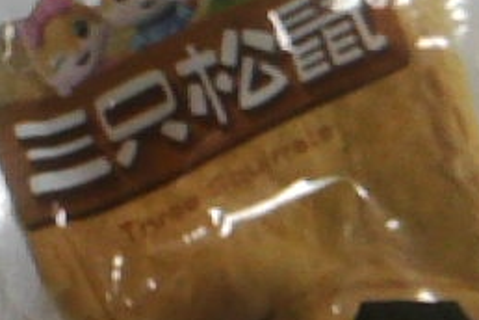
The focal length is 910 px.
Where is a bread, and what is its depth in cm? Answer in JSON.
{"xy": [210, 266], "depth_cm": 13.7}
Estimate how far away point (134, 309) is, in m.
0.135
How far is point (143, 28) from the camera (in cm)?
13.3
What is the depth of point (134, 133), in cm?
13.4
